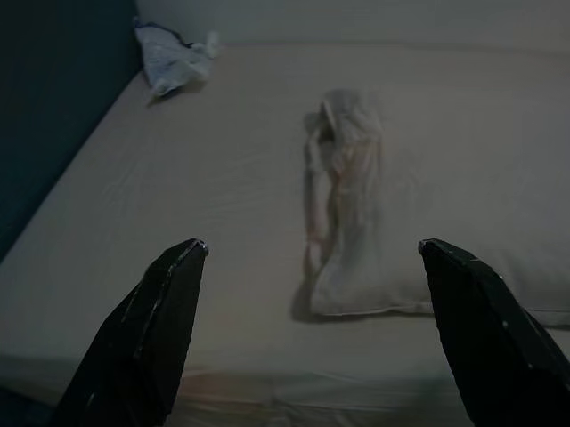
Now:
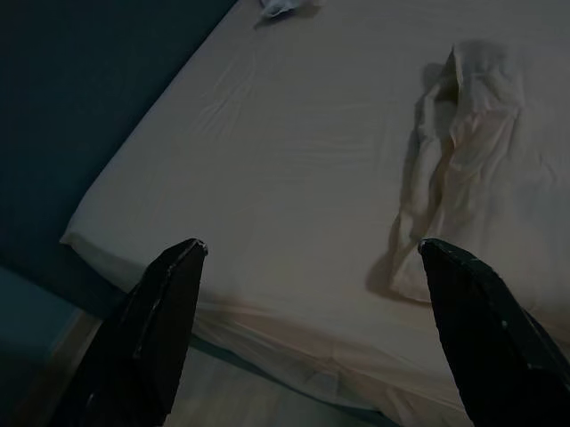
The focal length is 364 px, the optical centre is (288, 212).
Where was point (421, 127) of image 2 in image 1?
[311, 165]
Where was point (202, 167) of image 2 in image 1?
[111, 243]
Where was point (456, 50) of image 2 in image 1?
[324, 99]
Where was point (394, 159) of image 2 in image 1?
[293, 198]
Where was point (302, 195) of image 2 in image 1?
[216, 248]
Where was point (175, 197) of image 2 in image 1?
[86, 279]
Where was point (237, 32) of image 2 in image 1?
[129, 113]
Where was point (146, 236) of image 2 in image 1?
[57, 326]
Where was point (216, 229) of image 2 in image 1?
hidden
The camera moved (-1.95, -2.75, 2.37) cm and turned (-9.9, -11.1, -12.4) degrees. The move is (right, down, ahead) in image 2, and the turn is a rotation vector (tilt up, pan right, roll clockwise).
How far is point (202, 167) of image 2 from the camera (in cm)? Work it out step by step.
Match in image 1: (111, 243)
Lens distortion: small
Corrected for the turn = (111, 243) rotated by (9.9, 11.1, 12.4) degrees = (194, 151)
Shift in y = 151 - 167 = -16 px
Pixels from centre = 151 - 212 = -61 px
Depth = (focal length · move down - pixels from centre · move ahead) / shift = (364 · (-2.75) - (-61) · 2.37) / (-16) = (-1001 - (-144.57)) / (-16) = -856.43 / (-16) = 53.5 cm
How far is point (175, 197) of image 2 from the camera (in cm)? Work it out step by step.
Match in image 1: (86, 279)
Lens distortion: small
Corrected for the turn = (86, 279) rotated by (9.9, 11.1, 12.4) degrees = (169, 179)
Shift in y = 179 - 197 = -18 px
Pixels from centre = 179 - 212 = -33 px
Depth = (focal length · move down - pixels from centre · move ahead) / shift = (364 · (-2.75) - (-33) · 2.37) / (-18) = (-1001 - (-78.21)) / (-18) = -922.79 / (-18) = 51.3 cm
